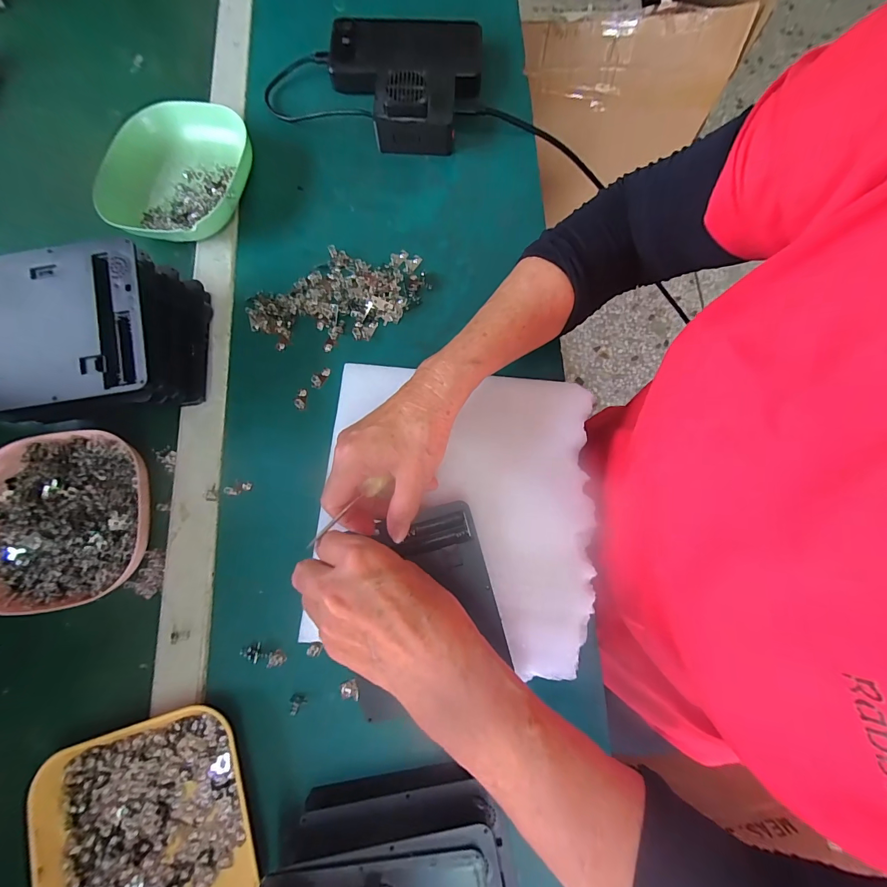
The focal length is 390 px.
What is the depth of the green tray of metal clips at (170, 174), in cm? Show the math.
Opposite edges: (97, 171), (250, 171)
True size ≈ 14.8 cm
Size in pixels = 250 − 97 = 153 px
Distance from the camera = focal length × true size ÷ size in pixels = 390 × 14.8 ÷ 153 = 37.7 cm
